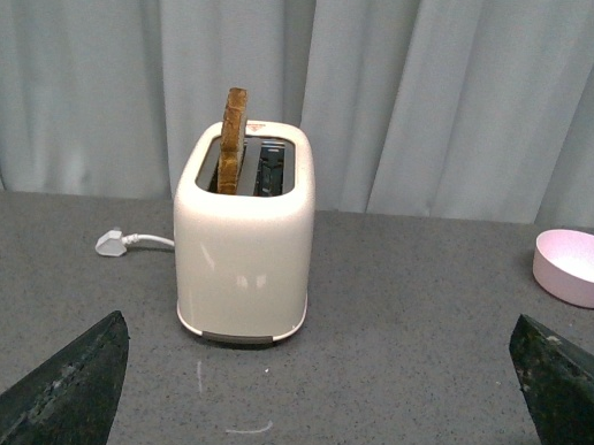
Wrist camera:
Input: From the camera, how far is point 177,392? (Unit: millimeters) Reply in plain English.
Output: The z-distance from the camera to point 177,392 is 404 mm.
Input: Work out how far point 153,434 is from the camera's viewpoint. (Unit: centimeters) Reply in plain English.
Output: Looking through the camera, point 153,434 is about 36.7 cm away.
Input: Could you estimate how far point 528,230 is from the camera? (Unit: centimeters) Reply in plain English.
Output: In camera coordinates, point 528,230 has a depth of 71.5 cm.
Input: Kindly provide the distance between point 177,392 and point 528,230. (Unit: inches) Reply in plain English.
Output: The estimated distance from point 528,230 to point 177,392 is 22.6 in.
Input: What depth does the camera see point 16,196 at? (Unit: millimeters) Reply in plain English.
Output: The estimated depth of point 16,196 from the camera is 689 mm.
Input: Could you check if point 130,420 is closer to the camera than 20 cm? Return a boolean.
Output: false
